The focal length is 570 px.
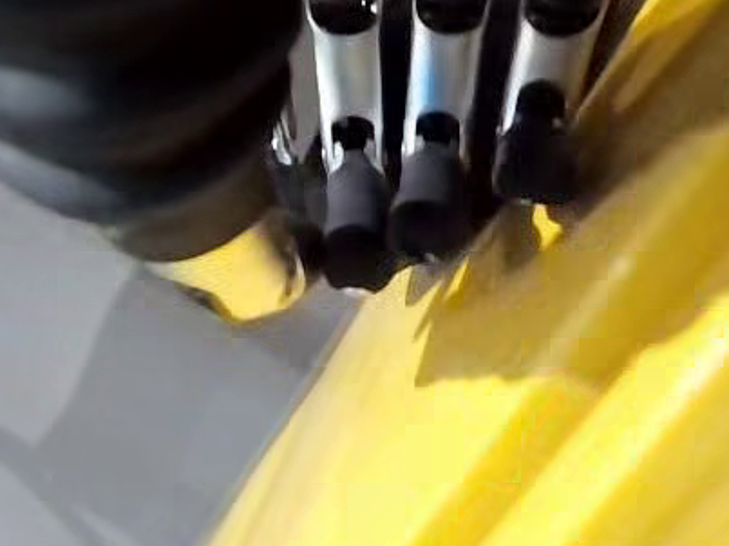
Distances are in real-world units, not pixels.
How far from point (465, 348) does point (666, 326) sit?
5.5cm

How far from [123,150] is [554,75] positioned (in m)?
0.07

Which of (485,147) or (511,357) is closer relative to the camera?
(511,357)

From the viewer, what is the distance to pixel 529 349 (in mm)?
90

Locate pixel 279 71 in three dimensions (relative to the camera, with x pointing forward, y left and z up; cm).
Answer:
(7.3, 1.1, 2.6)

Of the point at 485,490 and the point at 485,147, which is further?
the point at 485,147

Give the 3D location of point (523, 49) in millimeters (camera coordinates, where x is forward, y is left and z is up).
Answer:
(98, -28, 39)

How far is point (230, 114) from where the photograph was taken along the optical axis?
0.07 meters

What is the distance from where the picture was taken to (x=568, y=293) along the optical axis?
0.283 feet

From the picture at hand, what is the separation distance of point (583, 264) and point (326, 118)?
0.193 ft

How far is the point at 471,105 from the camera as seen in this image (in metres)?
0.11

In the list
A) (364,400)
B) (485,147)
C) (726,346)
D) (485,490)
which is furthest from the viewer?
(364,400)

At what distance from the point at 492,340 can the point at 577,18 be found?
2.29 inches

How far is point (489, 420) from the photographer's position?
0.09 meters

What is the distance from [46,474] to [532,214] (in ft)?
2.67

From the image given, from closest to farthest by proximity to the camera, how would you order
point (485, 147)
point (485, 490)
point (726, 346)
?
point (726, 346) → point (485, 490) → point (485, 147)

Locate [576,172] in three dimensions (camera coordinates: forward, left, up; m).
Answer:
(0.100, -0.038, 0.018)

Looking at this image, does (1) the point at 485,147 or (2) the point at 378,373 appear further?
(2) the point at 378,373

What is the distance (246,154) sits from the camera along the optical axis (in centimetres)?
7.4

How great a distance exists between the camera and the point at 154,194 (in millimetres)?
71

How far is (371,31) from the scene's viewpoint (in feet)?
0.34

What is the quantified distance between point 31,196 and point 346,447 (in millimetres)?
134

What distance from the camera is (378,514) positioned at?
11.5 cm
